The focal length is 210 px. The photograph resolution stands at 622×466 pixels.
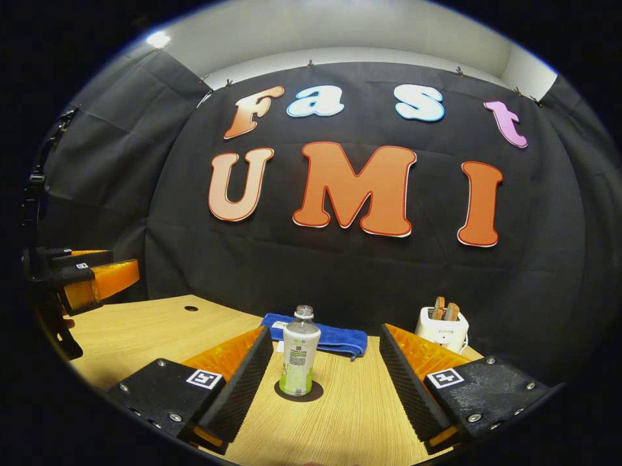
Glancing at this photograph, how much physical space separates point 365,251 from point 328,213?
178 mm

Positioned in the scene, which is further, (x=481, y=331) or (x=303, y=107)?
(x=303, y=107)

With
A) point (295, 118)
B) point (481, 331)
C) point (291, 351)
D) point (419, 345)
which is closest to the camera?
point (419, 345)

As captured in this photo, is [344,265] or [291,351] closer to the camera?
[291,351]

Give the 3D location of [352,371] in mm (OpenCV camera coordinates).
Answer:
(93, 382, 390)

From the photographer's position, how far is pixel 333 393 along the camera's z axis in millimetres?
300

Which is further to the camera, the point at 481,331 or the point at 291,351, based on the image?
the point at 481,331

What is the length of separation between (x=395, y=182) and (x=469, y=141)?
0.38 metres

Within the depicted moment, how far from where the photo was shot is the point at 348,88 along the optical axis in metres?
0.71

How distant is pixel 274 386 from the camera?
30.8 cm

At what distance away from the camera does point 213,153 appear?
2.804ft

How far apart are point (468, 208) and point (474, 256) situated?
6.83 inches

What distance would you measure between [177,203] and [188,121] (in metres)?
0.71

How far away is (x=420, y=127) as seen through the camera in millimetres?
591

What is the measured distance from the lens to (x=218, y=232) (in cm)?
77.2

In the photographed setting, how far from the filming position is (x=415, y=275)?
549 millimetres

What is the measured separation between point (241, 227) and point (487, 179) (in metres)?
0.90

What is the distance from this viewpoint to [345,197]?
63.2 cm

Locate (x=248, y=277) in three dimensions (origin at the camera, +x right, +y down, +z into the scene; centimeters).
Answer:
(-23.1, 18.2, 72.1)

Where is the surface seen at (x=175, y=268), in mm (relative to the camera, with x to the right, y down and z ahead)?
(-621, 175, 787)

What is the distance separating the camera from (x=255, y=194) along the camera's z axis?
73.6 cm

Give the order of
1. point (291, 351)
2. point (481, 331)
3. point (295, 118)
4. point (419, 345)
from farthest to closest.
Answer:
point (295, 118)
point (481, 331)
point (291, 351)
point (419, 345)

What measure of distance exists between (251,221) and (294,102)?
655 millimetres
